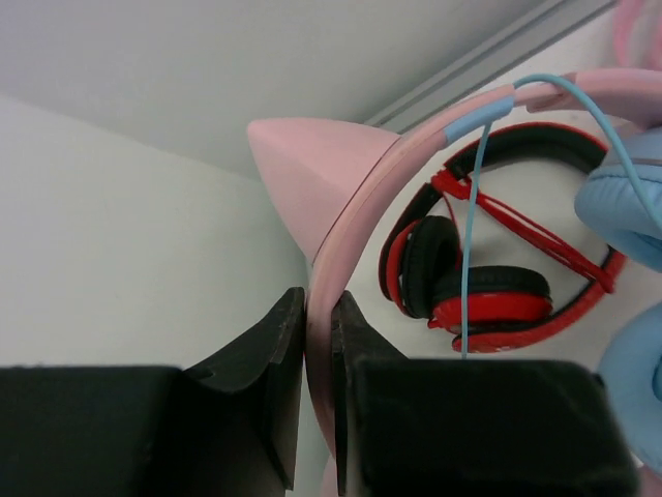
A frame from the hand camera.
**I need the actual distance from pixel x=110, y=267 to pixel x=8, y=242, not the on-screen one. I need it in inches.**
Measured point to point, pixel x=110, y=267 and pixel x=8, y=242 are 3.5 in apart.

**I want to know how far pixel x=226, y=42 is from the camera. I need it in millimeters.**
Looking through the camera, pixel x=226, y=42 is about 395 mm away.

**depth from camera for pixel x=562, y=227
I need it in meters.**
In camera coordinates, pixel x=562, y=227 has a depth of 0.324 m.

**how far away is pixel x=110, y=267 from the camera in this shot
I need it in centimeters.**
The z-distance from the camera to pixel x=110, y=267 is 42.9 cm.

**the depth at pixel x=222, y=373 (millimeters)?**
The z-distance from the camera to pixel x=222, y=373 is 73 mm.

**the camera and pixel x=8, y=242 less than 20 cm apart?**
no

